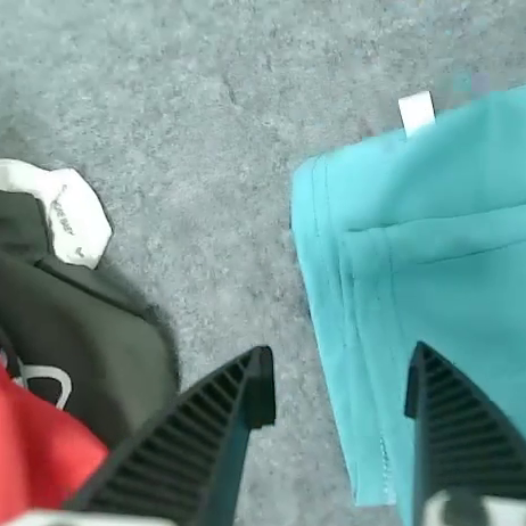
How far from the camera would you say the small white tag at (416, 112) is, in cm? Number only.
23.3
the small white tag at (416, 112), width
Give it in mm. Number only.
15
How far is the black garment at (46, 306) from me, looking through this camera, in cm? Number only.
22.9
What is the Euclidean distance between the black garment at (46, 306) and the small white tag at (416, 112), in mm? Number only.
187
